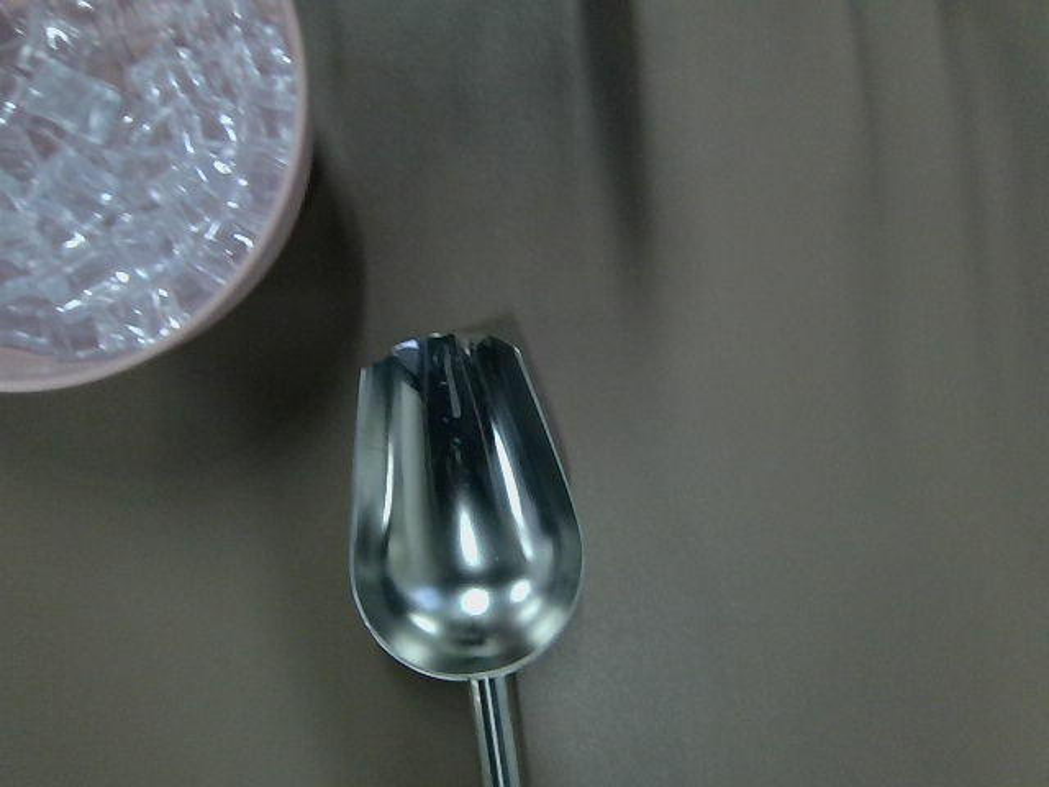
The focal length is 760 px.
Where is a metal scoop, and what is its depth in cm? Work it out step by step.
Location: (464, 545)
Edge pixels: (351, 560), (581, 560)
Apparent size = 581 - 351 = 230 px
True size ~ 9.7 cm
Depth = focal length * true size / apparent size = 760 * 9.7 / 230 = 32.1 cm
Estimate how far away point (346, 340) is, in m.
0.352
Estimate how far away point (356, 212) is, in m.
0.350
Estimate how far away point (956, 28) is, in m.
0.346
